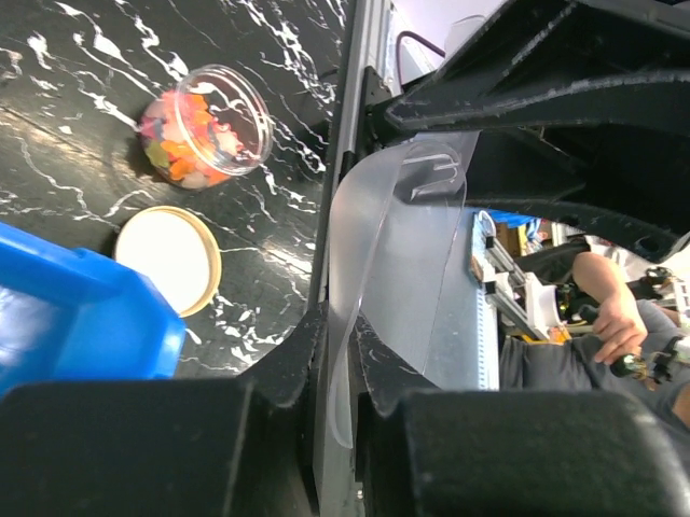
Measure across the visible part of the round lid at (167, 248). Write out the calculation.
Physical size ≈ 8.4 cm
Edge pixels: (133, 219), (216, 289)
Apparent size = √((216 − 133)² + (289 − 219)²) = 109 px
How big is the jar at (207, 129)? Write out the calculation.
Physical size ≈ 10.3 cm
Edge pixels: (154, 165), (259, 95)
Apparent size = √((259 − 154)² + (165 − 95)²) = 126 px
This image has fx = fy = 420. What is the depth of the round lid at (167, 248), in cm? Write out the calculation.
Depth = focal length × physical size ÷ apparent size = 420 × 8.4 ÷ 109 = 32.4 cm
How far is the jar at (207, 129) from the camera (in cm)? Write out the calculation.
Depth = focal length × physical size ÷ apparent size = 420 × 10.3 ÷ 126 = 34.3 cm
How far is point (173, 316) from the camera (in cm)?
20.8
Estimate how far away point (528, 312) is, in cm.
109.4
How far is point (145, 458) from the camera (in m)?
0.029
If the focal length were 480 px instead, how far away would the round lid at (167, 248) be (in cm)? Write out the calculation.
Depth = focal length × physical size ÷ apparent size = 480 × 8.4 ÷ 109 = 37.0 cm
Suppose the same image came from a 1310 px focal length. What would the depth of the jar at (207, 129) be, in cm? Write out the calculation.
Depth = focal length × physical size ÷ apparent size = 1310 × 10.3 ÷ 126 = 107.1 cm
